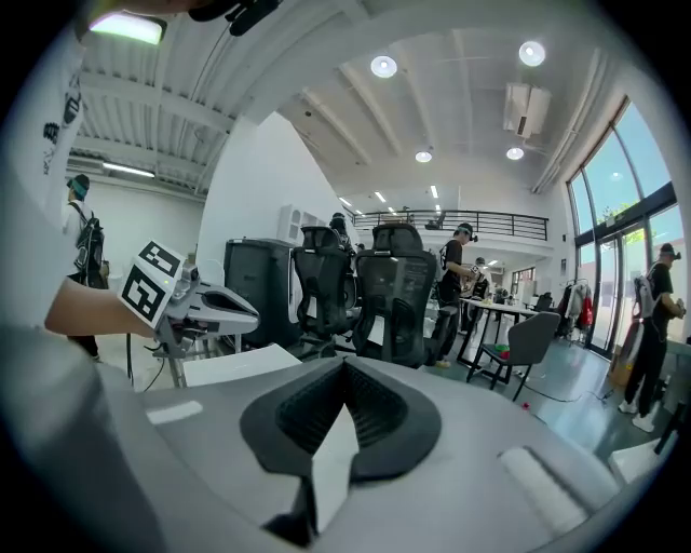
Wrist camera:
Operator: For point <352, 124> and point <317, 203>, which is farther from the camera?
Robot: point <352, 124>
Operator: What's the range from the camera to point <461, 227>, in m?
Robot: 1.63
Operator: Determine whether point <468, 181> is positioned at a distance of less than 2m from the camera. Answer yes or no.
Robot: no
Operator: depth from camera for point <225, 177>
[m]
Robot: 1.20
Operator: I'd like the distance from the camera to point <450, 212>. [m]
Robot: 4.78
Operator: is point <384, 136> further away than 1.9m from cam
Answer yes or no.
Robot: yes
